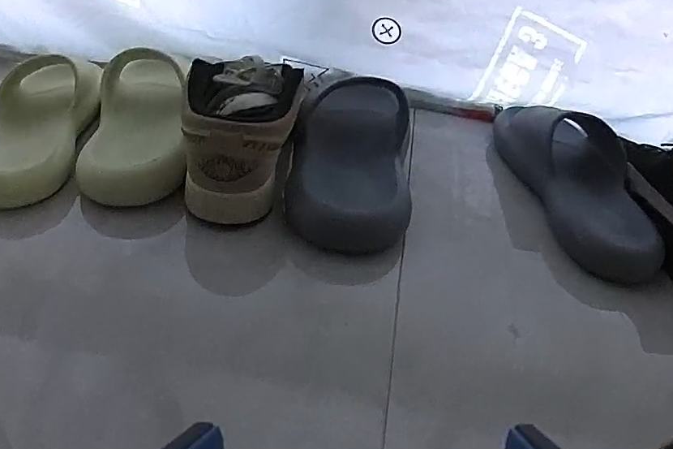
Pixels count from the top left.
Toward which side of the frame must the tan sneaker be moved to get to the grey slide? Say left or right.
right
With the gripper fingers opening to 0.04 m, is the tan sneaker too wide to fit between them? Answer yes or no.
yes
